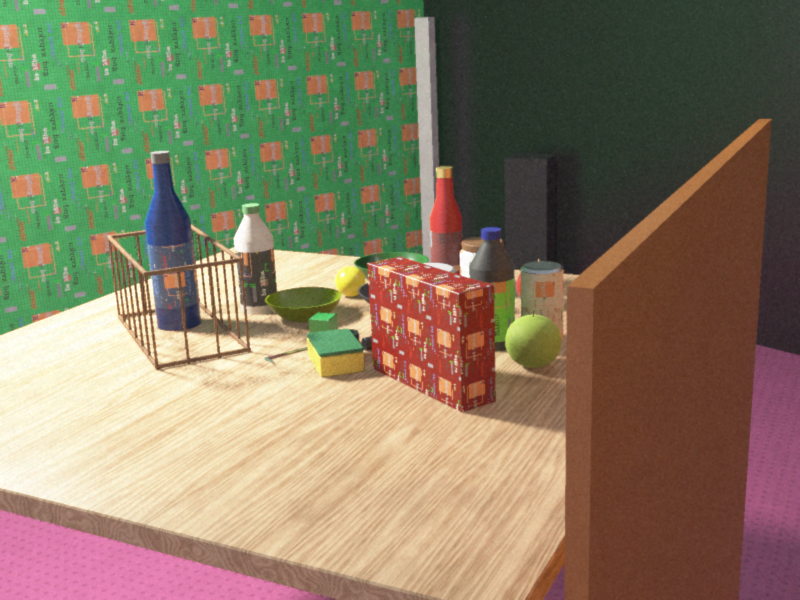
(1) Give the 3D distance separating the block seen at x=323, y=322 and the bottle seen at x=170, y=251. Write numbers in words.
Solution: Twenty-nine centimetres.
(2) Verify: point x=542, y=491 has smaller depth from the camera than point x=149, y=388. Reply YES or NO.
Solution: YES.
(3) Estimate, in the real 3D scene, the distance from point x=179, y=192 to point x=446, y=250. Write numbers in words.
Solution: Two hundred sixty-five centimetres.
(4) Please tell me the depth of the bottle seen at x=170, y=251 as seen from the camera. Write numbers in words.
Solution: One hundred fifty-nine centimetres.
(5) nearer the camera? the block seen at x=323, y=322 or point x=179, y=192
Solution: The block seen at x=323, y=322.
(6) Depth-wise, point x=446, y=250 or point x=477, y=392: which comes first?
Solution: Point x=477, y=392.
(7) How far away from the viewer does point x=360, y=347 sit? Write numbers in words.
Solution: One hundred forty centimetres.
